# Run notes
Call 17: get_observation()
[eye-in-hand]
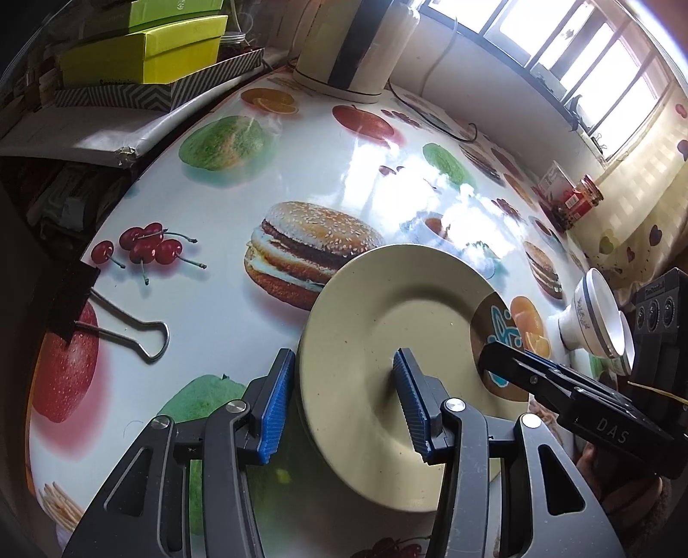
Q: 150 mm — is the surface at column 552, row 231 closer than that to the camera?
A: no
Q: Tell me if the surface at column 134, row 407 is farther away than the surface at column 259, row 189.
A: no
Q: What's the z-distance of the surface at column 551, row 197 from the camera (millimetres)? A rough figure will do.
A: 446
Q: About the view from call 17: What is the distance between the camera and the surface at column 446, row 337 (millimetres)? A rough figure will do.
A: 143
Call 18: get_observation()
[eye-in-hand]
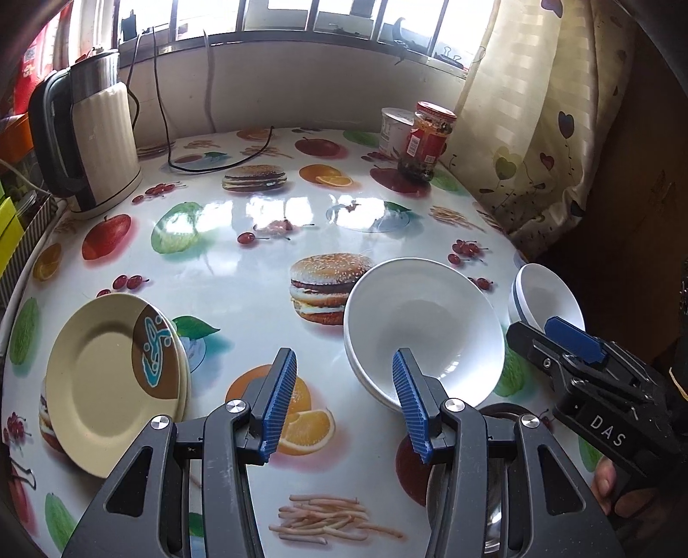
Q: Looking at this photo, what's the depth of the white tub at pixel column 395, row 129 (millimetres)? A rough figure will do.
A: 398
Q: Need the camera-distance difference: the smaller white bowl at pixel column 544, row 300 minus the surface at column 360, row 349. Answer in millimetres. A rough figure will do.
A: 86
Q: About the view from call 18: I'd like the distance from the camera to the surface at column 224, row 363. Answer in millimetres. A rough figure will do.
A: 186
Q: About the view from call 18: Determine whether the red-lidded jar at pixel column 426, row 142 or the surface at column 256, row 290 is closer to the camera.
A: surface at column 256, row 290
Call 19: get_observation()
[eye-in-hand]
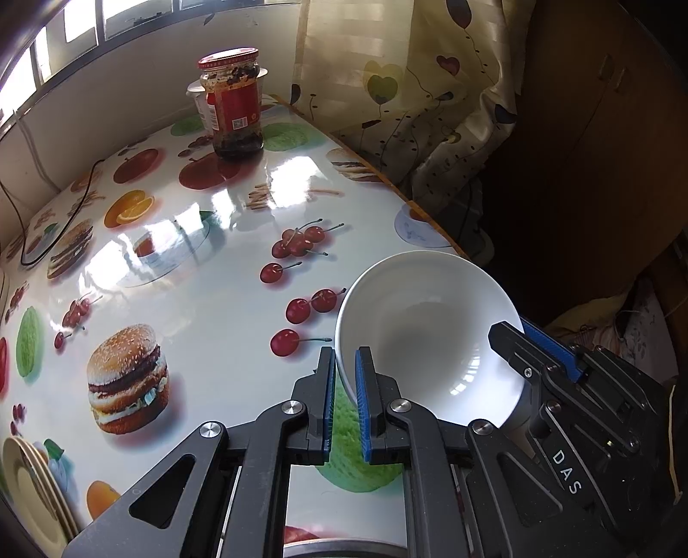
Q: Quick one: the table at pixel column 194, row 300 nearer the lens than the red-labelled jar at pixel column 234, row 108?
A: yes
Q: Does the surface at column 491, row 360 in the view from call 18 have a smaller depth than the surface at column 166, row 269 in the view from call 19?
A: yes
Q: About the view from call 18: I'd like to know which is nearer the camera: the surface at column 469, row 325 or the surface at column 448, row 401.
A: surface at column 448, row 401
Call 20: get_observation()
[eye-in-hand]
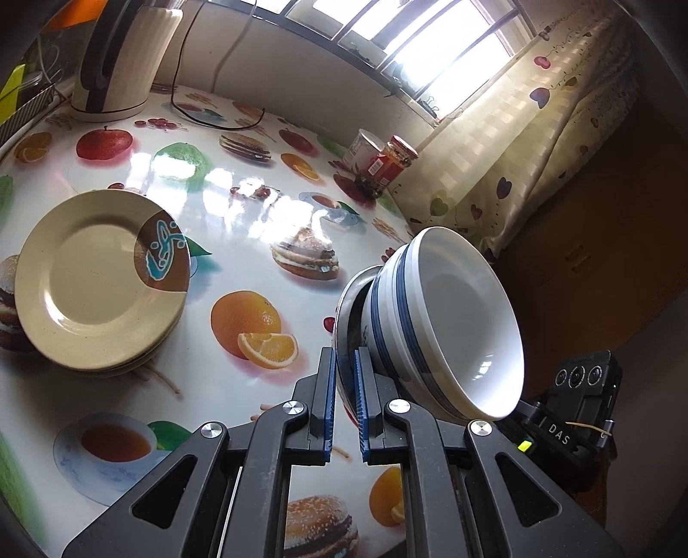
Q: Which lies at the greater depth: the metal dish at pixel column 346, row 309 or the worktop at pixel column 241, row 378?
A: worktop
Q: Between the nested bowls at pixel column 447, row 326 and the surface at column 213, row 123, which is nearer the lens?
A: nested bowls at pixel column 447, row 326
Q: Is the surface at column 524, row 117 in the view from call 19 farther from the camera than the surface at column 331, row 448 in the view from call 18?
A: yes
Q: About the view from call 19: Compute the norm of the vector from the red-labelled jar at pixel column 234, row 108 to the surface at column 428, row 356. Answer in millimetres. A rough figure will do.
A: 295
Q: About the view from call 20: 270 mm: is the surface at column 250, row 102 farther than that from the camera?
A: yes
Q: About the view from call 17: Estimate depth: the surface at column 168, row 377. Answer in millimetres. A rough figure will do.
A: 106
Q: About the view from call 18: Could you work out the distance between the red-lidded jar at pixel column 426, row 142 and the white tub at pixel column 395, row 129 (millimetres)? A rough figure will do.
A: 82
